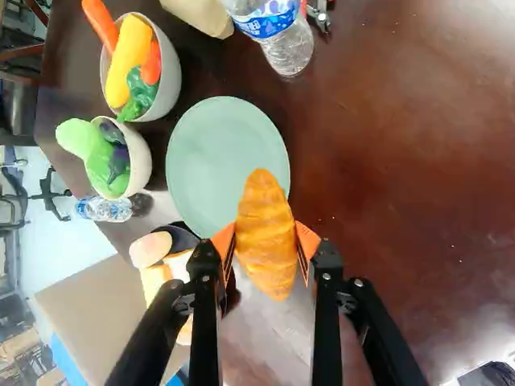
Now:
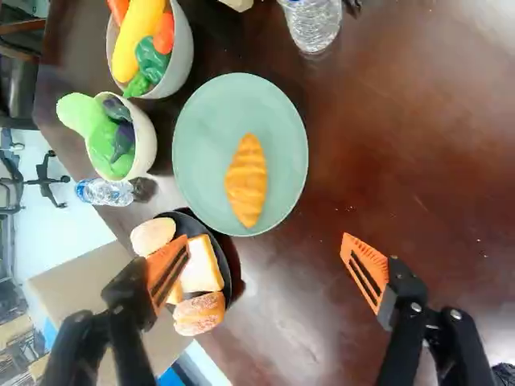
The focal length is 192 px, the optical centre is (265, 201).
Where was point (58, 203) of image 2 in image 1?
[61, 216]
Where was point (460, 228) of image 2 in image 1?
[433, 234]
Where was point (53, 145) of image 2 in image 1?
[54, 165]
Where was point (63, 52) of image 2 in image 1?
[61, 76]
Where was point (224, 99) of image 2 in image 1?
[211, 120]
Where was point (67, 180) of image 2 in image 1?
[70, 194]
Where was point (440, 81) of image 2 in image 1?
[405, 99]
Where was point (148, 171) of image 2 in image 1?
[144, 187]
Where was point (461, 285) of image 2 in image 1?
[439, 288]
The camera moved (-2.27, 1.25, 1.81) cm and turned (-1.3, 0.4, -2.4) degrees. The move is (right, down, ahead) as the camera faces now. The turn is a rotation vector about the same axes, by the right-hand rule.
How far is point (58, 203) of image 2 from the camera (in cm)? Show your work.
In image 1: (61, 216)
Lens distortion: too large to triangulate
Estimated depth ≈ 233.0 cm
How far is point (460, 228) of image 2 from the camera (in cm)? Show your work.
In image 1: (433, 234)
Lens distortion: too large to triangulate
Estimated depth ≈ 21.6 cm
